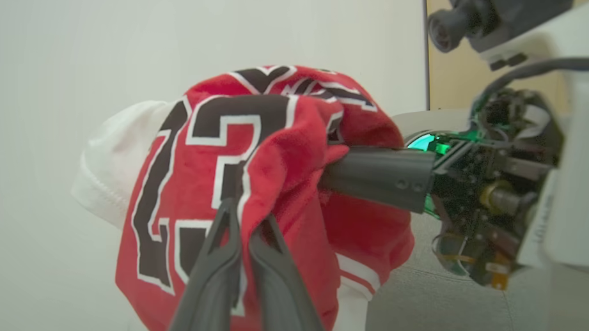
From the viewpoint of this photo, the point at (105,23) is 0.487 metres away.
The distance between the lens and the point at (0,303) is 0.399 metres.
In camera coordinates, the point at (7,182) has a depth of 0.400 metres.
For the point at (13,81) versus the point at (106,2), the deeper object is the point at (106,2).
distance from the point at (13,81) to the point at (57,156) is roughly 0.128 metres
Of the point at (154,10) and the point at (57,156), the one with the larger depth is the point at (154,10).
